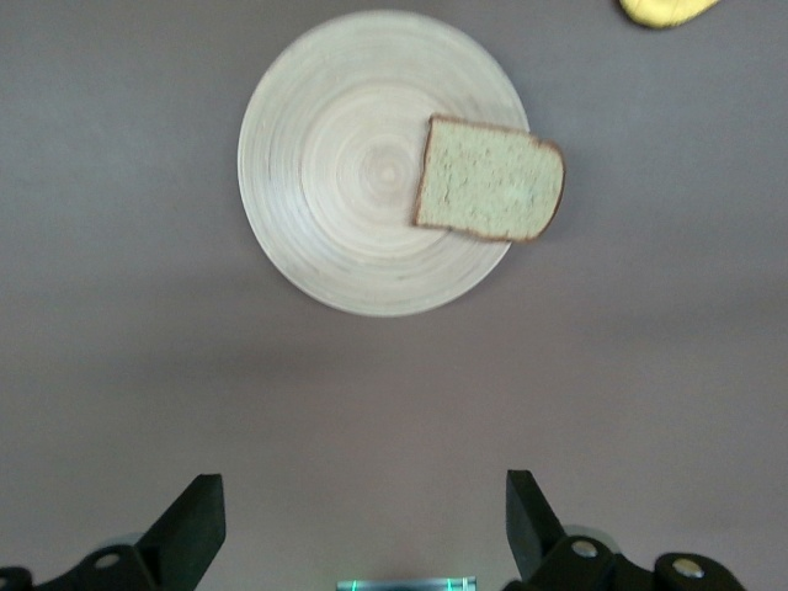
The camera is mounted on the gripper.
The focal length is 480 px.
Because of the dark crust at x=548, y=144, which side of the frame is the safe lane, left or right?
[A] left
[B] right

A

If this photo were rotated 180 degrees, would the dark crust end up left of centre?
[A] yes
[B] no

A

